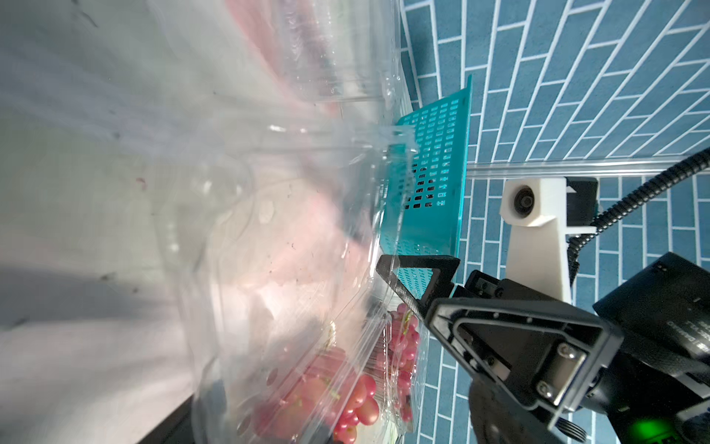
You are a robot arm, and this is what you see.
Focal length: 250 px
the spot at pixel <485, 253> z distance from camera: 70.2 cm.
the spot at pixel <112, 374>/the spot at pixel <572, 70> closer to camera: The spot at pixel <112, 374>.
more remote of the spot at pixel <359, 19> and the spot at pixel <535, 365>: The spot at pixel <359, 19>.
